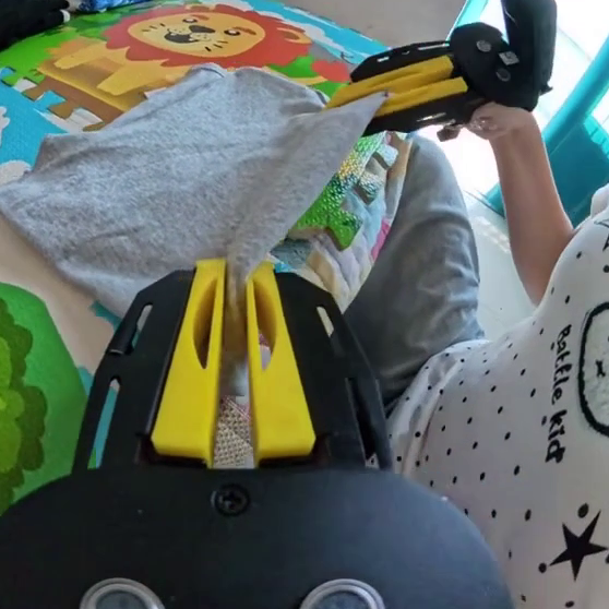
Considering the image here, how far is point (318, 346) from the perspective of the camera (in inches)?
3.46

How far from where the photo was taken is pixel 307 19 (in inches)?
22.71

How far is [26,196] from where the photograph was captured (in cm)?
16.6

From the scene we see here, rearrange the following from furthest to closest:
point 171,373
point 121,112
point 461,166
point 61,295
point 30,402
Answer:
point 461,166, point 121,112, point 61,295, point 30,402, point 171,373

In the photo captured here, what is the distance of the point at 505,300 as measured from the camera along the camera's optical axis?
154.0 centimetres

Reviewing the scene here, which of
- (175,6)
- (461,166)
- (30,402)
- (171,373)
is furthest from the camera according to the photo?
(461,166)

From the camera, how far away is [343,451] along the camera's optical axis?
2.61 inches

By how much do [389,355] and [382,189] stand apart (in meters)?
0.246

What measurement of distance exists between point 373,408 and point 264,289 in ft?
0.173

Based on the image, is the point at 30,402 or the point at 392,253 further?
the point at 392,253

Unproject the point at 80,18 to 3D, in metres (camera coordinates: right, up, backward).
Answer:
(-0.451, 0.606, -0.339)

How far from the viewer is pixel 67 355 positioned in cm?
16.0

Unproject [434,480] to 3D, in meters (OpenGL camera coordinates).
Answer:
(0.127, -0.165, -0.256)

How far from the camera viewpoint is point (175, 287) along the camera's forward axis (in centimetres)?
9.7

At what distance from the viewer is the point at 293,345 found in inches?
3.42

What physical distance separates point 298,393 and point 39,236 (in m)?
0.225

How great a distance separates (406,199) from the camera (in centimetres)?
44.4

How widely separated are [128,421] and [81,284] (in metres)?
0.168

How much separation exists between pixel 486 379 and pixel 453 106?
23.4cm

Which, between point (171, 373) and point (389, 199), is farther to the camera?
point (389, 199)

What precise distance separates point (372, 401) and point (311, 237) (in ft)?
0.710

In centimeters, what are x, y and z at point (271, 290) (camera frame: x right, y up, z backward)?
(-1.1, 0.5, -10.3)

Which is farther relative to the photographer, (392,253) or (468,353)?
(392,253)
